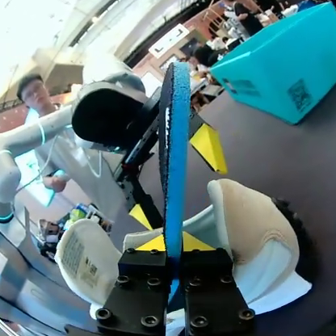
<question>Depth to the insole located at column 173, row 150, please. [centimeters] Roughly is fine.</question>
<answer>7 cm</answer>
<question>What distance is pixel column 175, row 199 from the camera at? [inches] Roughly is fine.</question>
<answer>3 in</answer>
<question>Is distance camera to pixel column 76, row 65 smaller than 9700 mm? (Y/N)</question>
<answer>Y</answer>
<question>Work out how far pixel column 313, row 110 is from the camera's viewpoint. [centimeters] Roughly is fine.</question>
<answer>20 cm</answer>
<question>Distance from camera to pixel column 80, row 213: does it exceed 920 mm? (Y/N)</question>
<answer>Y</answer>
